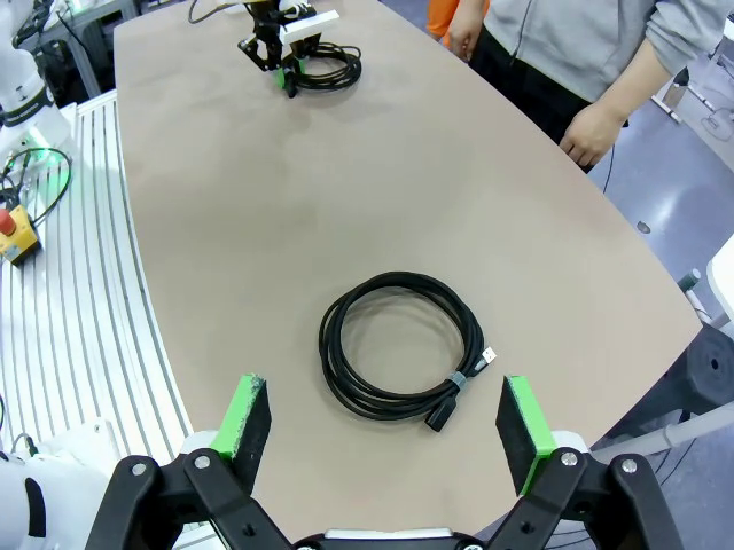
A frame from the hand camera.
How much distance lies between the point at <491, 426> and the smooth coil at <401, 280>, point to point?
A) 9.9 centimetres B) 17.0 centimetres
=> B)
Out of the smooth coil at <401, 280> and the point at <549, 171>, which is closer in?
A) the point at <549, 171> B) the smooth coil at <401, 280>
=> B)
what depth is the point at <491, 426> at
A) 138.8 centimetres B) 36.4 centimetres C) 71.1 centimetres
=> B)
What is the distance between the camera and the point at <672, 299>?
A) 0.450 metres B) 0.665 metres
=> A)
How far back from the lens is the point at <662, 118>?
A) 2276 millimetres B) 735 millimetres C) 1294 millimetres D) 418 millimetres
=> A)
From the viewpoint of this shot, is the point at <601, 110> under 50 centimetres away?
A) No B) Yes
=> A)
